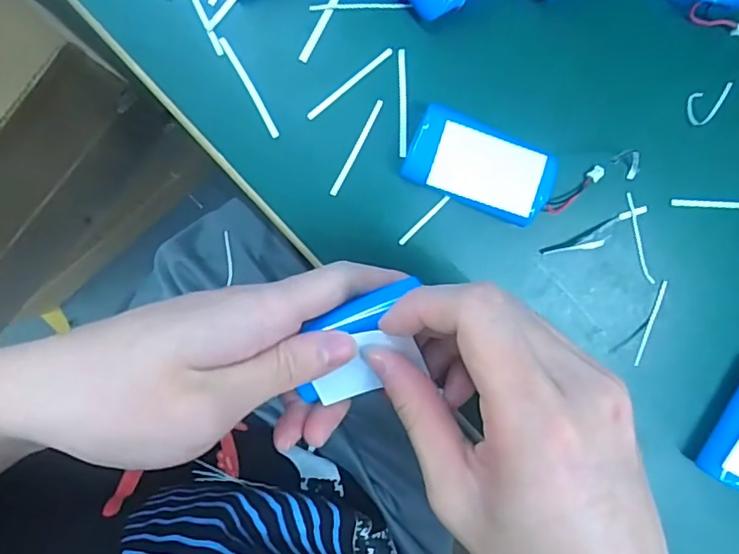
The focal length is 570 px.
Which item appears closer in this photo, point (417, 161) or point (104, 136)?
point (417, 161)

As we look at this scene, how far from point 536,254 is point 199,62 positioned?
188mm

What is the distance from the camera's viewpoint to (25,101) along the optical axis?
1.310ft

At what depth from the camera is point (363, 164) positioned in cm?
27.8

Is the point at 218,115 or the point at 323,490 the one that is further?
the point at 323,490

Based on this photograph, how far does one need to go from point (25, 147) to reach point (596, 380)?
0.425 m

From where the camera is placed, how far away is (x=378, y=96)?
0.895 feet

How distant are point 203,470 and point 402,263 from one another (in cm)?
19.5

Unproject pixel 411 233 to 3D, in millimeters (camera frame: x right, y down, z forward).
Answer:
(21, -22, 283)

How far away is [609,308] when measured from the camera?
0.295m

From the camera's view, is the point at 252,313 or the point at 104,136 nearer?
the point at 252,313

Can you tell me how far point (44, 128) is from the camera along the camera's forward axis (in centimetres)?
42.6

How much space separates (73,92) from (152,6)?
0.197m

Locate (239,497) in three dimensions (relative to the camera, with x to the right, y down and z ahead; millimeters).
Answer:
(-67, 115, 298)

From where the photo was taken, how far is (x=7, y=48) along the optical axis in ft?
1.500

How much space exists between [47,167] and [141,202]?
33.9cm

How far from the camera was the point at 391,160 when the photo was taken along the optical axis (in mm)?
277

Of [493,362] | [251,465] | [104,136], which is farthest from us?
[104,136]

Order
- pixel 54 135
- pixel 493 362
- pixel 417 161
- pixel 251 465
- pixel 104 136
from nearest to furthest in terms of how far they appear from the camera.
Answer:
1. pixel 493 362
2. pixel 417 161
3. pixel 251 465
4. pixel 54 135
5. pixel 104 136

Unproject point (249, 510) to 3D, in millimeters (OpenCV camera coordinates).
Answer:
(-62, 122, 297)

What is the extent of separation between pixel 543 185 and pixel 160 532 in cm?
23.8

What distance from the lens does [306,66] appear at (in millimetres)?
270

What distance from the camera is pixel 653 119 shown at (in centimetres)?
28.1
